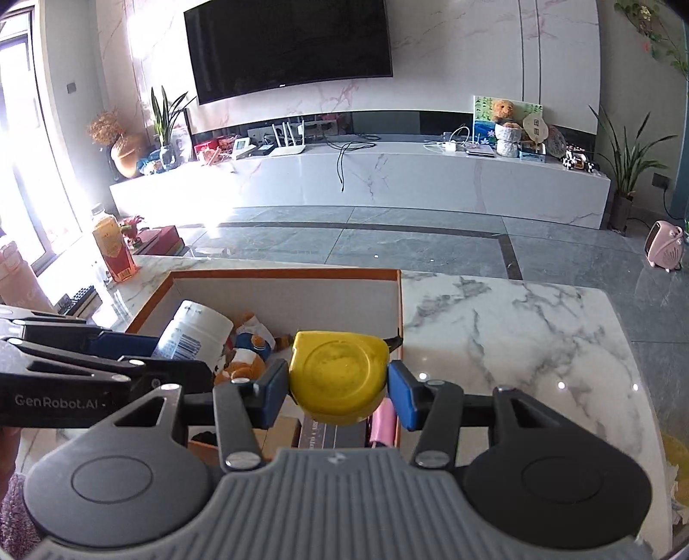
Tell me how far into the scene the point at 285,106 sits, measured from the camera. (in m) 1.63 meters
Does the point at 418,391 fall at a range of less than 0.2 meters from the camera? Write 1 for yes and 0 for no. 1
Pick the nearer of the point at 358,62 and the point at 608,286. the point at 608,286
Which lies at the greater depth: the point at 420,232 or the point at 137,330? the point at 420,232
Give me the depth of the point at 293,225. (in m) 1.60 meters
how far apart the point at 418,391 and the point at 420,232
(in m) 1.40 meters
